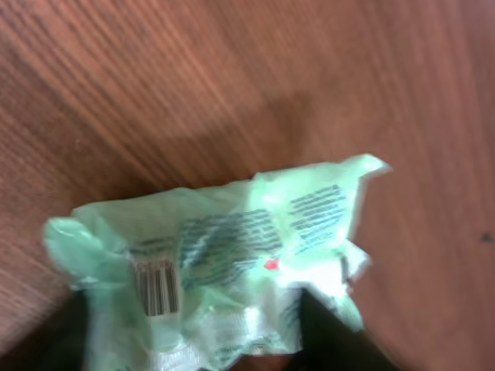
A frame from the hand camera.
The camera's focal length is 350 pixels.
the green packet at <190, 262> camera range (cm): 10.3
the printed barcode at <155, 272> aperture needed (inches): 0.4
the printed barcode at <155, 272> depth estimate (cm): 10.0
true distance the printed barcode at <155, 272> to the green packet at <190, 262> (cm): 1.1
